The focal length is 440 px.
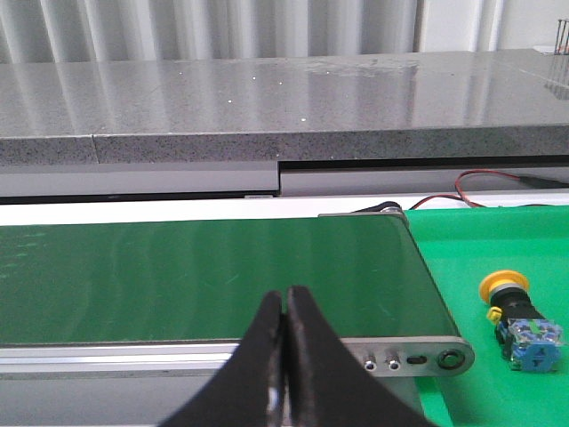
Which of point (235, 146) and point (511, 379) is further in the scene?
point (235, 146)

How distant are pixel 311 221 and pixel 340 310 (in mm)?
115

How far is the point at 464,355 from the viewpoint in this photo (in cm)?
25.5

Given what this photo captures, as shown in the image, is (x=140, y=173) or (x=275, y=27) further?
(x=275, y=27)

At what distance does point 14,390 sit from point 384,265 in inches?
10.20

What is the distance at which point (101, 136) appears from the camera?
528mm

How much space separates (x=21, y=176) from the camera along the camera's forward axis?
56.3 centimetres

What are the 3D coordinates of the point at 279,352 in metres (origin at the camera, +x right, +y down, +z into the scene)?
(0.000, 0.028, 0.083)

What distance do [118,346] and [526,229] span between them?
414mm

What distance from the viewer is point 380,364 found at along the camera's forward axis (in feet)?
0.84

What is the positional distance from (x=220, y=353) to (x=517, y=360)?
20.9cm

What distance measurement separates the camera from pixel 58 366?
267mm

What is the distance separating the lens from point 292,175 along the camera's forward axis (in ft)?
1.87

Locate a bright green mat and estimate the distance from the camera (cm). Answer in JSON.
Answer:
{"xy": [498, 241], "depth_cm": 46.7}

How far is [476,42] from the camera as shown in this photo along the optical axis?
3.318 feet

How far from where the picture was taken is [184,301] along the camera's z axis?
0.971ft

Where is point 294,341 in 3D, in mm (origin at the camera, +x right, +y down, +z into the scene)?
(3, 28, 88)

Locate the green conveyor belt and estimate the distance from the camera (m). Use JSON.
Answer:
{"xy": [205, 277], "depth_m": 0.319}

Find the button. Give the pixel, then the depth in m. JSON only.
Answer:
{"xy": [517, 318], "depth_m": 0.321}
